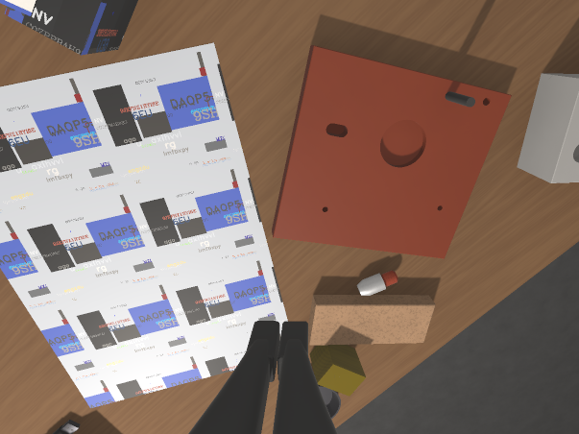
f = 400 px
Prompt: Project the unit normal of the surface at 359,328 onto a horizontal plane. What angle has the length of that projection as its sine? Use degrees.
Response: 0 degrees

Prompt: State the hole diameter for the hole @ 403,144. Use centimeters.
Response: 3.8 cm

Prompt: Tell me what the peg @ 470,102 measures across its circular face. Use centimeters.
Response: 0.7 cm

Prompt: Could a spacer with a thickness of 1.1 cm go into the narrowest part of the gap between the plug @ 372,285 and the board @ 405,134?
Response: yes

